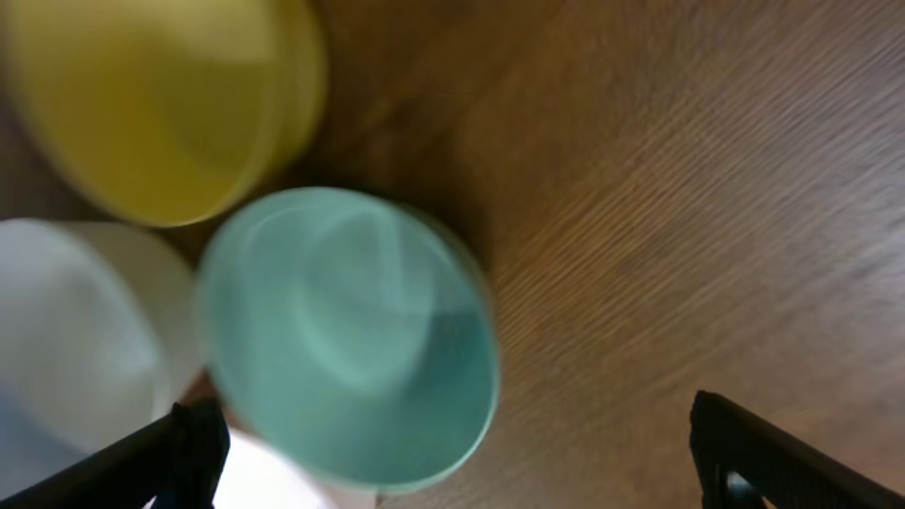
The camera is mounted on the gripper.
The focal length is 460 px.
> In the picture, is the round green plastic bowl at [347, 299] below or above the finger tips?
Above
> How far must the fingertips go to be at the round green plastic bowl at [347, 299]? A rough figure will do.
Approx. 5 in
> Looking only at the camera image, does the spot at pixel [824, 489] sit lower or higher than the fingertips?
Lower
